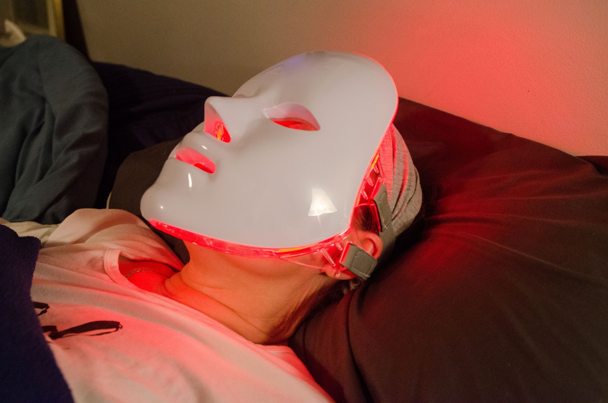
Find the distance between the mask head strap at column 386, row 234 and the camera. -> Around 44.2 cm.
Need depth of the led light therapy face mask at column 285, row 165 from the camera. -> Around 37.2 cm.
Ignore everything else; how wide is the led light therapy face mask at column 285, row 165? -> Around 17.5 cm.
